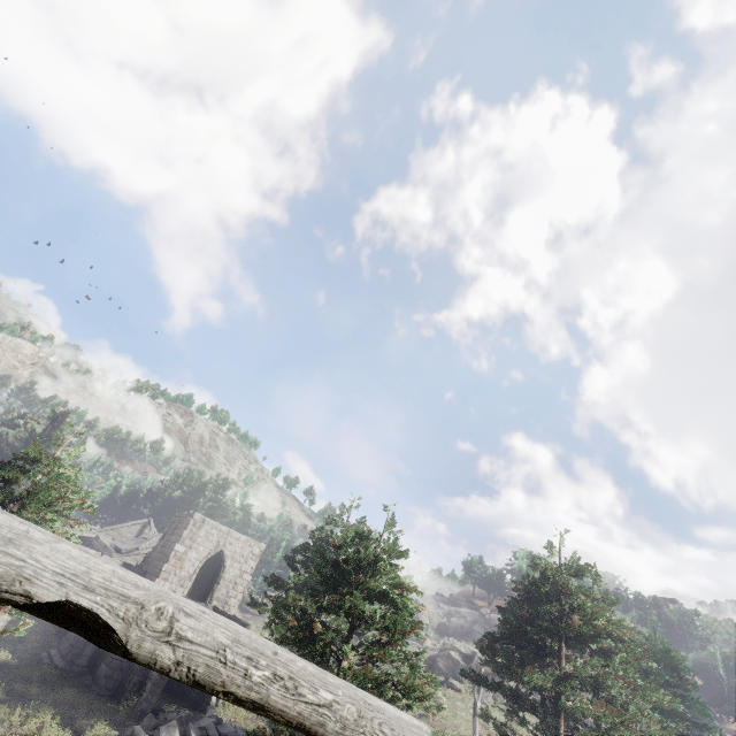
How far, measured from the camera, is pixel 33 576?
2.33 meters

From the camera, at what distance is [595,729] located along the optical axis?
46.8 ft

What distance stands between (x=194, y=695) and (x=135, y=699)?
3112 mm

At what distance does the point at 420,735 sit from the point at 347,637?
29.7 feet

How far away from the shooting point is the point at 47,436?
4306 cm

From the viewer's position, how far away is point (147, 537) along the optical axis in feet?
114

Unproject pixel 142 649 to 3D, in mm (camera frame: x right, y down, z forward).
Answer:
(-1570, 1953, 2557)

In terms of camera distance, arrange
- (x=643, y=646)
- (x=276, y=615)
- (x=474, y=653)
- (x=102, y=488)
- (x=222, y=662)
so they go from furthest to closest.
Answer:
(x=102, y=488) > (x=474, y=653) > (x=643, y=646) > (x=276, y=615) > (x=222, y=662)

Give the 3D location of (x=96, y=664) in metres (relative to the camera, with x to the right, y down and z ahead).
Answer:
(-16.06, 17.49, 21.73)

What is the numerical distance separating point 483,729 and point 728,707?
41840 mm

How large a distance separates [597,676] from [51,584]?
2061 cm

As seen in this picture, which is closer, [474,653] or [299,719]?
[299,719]

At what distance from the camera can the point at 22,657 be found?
21.9 metres

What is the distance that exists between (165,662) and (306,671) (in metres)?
1.19

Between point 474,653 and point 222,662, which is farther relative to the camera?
point 474,653

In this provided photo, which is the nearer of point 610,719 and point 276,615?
point 276,615

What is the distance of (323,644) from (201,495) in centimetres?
5618

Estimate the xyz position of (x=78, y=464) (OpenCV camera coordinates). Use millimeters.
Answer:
(-51675, 17157, 65750)

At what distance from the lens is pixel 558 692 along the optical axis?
49.6 ft

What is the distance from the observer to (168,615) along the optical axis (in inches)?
106

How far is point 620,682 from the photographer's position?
16234mm

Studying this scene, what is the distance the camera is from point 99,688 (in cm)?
2003

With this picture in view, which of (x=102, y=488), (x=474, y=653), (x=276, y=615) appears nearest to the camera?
(x=276, y=615)
